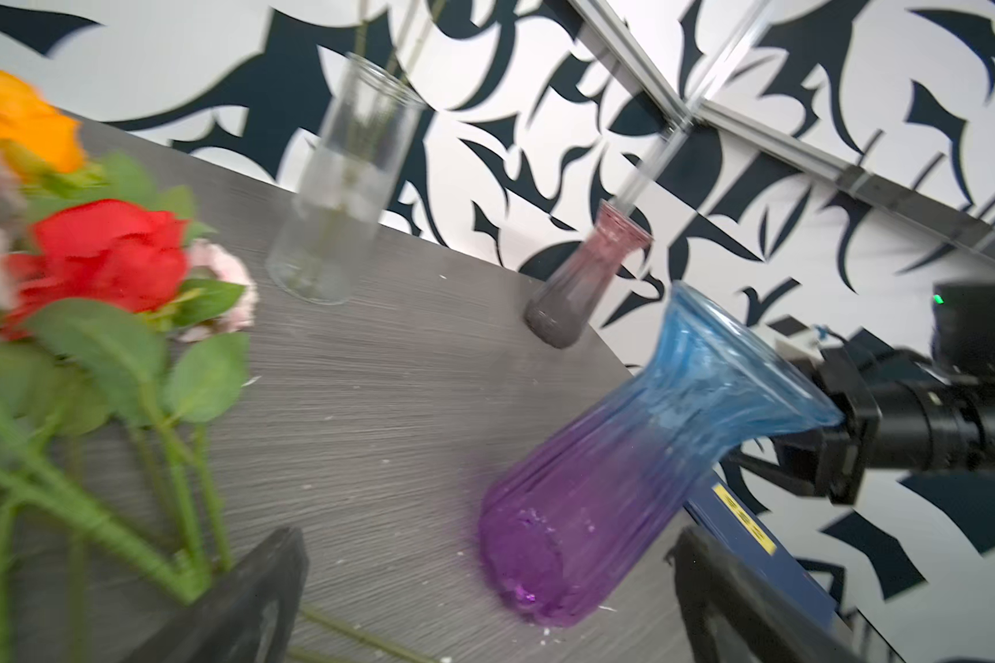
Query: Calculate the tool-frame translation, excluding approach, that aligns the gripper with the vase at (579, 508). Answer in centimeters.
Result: right by 6.1, down by 10.9
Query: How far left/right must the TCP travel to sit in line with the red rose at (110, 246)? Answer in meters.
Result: left by 0.178
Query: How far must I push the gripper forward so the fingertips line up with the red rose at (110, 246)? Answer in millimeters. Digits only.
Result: 124
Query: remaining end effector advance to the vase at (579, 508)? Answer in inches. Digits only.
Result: 4.1
